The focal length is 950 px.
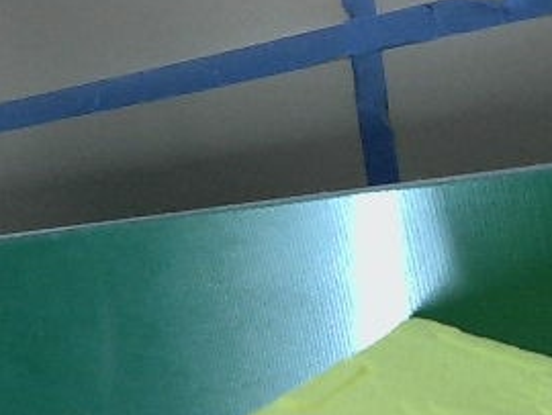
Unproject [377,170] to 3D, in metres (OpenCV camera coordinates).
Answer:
(0.029, -0.010, 0.267)

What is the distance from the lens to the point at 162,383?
0.729 ft

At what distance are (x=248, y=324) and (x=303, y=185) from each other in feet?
0.266

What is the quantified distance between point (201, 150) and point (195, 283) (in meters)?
0.092

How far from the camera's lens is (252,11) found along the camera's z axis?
284 mm

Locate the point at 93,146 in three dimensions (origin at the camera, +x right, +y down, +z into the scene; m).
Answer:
(-0.062, -0.021, 0.323)

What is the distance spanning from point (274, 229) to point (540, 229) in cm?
5.7

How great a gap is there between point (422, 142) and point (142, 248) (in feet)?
0.280

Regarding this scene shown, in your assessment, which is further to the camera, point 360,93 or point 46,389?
point 360,93

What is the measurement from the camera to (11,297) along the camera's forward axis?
243 millimetres

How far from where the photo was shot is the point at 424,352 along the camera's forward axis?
172 mm

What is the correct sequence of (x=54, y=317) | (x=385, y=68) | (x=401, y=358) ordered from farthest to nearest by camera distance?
(x=385, y=68) → (x=54, y=317) → (x=401, y=358)

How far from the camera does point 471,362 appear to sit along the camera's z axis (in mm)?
169

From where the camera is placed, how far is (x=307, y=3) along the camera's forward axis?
27.3 centimetres

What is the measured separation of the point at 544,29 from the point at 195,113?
114 millimetres

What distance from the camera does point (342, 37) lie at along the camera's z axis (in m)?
0.268

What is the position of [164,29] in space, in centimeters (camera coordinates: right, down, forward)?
(-3.5, -5.7, 30.2)

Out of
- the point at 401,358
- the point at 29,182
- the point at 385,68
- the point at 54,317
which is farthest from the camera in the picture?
the point at 29,182

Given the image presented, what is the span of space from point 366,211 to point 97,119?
0.512ft

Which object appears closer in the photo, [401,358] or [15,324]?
[401,358]

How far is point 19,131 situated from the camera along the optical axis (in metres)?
0.341

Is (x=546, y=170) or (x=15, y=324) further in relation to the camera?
(x=15, y=324)

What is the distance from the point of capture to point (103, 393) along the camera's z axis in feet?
0.761
